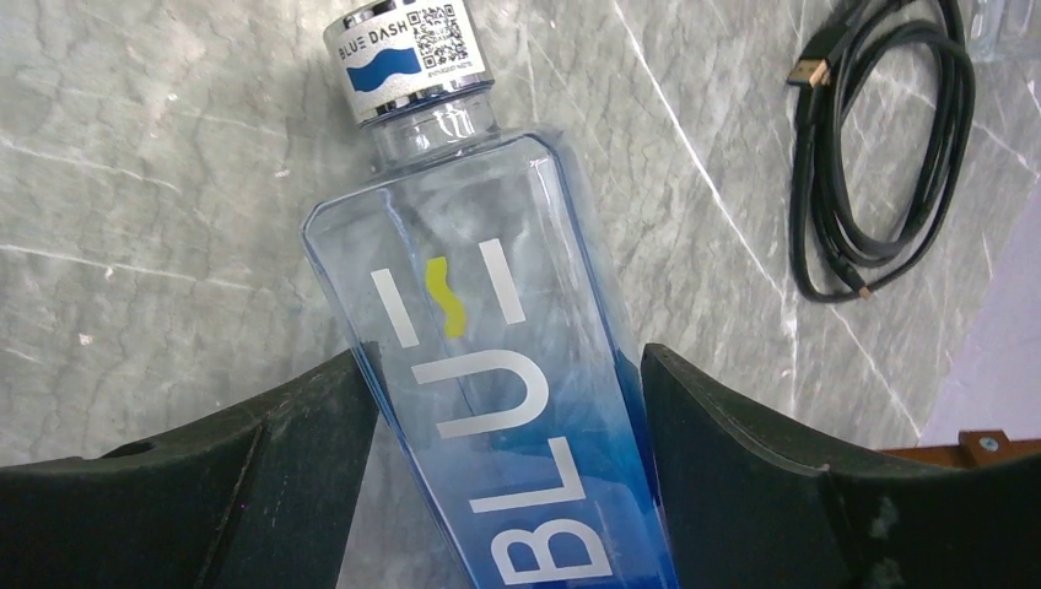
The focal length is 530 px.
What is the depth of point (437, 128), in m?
0.11
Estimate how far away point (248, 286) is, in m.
0.15
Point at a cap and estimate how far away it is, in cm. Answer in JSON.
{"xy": [403, 48], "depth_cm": 10.8}
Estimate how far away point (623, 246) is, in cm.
21.8
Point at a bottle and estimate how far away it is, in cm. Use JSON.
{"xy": [460, 263], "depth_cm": 10.6}
